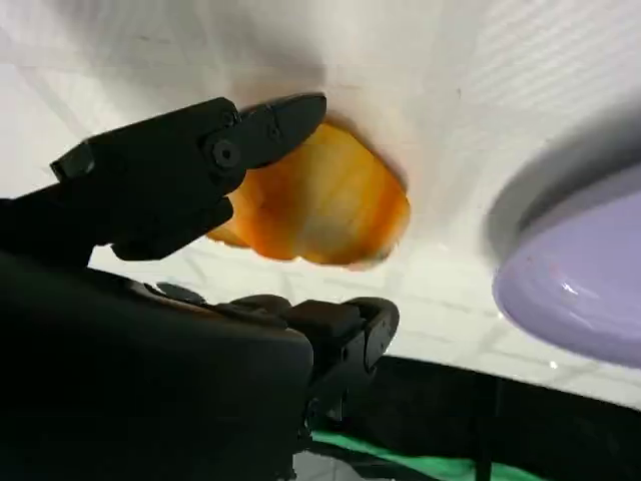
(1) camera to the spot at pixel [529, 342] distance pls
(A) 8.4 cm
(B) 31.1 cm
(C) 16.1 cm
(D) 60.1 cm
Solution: B
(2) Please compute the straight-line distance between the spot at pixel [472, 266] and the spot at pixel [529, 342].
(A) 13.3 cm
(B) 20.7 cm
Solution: A
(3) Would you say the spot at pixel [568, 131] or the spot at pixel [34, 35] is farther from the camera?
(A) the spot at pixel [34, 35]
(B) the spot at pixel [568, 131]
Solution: A
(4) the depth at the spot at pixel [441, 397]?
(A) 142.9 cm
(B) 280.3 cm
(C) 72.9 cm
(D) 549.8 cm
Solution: C
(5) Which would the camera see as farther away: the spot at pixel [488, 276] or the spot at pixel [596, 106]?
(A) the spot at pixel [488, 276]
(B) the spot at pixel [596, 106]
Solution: A
